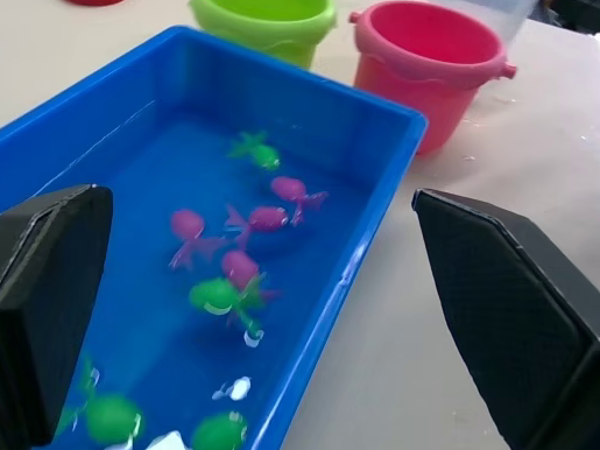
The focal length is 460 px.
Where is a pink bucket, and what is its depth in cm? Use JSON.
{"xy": [426, 74], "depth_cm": 33.2}
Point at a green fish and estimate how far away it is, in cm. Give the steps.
Position in the image: (263, 155)
Edge pixels: (253, 162), (264, 131)
Span in the image = √((264 - 253)² + (162 - 131)²) = 33 px
True span ≈ 2.5 cm
Distance = focal length × true span / span in the image = 460 × 2.5 / 33 = 34.8 cm
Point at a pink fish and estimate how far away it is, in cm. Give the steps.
Position in the image: (189, 225)
Edge pixels: (180, 239), (224, 240)
Span in the image = √((224 - 180)² + (240 - 239)²) = 44 px
True span ≈ 2.7 cm
Distance = focal length × true span / span in the image = 460 × 2.7 / 44 = 28.2 cm
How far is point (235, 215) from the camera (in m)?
0.30
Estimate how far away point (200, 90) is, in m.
0.36
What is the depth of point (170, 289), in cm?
25.3
